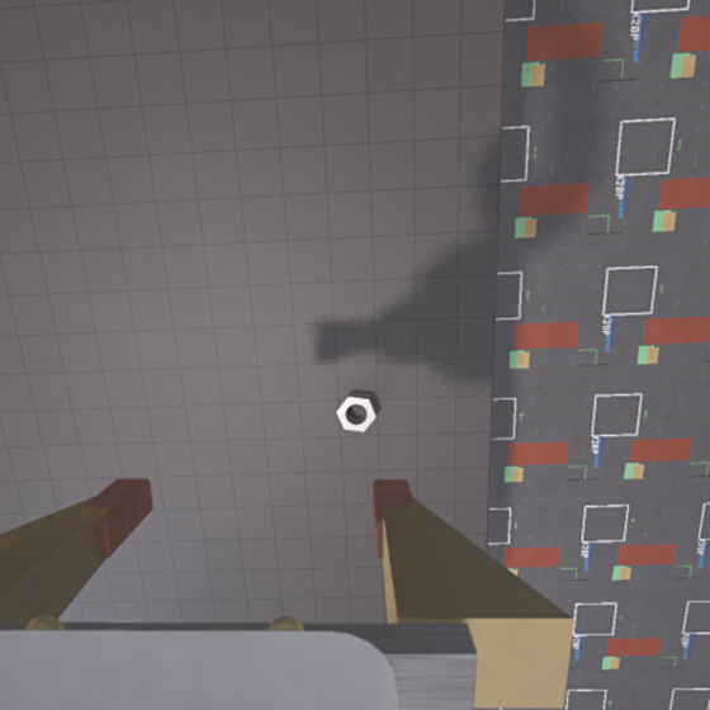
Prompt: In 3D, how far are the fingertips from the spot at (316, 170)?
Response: 16.2 cm

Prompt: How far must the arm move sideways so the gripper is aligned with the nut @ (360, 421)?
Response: 2.9 cm to the right

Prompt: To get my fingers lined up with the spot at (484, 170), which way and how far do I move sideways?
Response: 9.3 cm to the right

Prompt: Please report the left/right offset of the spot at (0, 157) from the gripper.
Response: 15.9 cm to the left

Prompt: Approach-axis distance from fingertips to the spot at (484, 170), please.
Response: 11.0 cm

